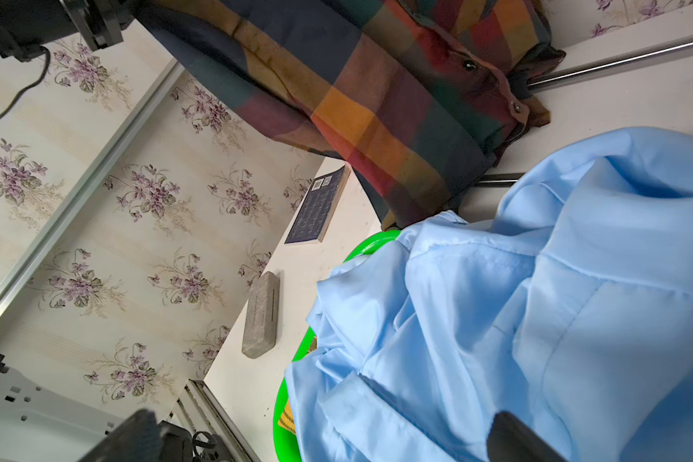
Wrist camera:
Is the cloth at pixel x=363, y=62 less than 6 inches away from the gripper tips or not?
=> no
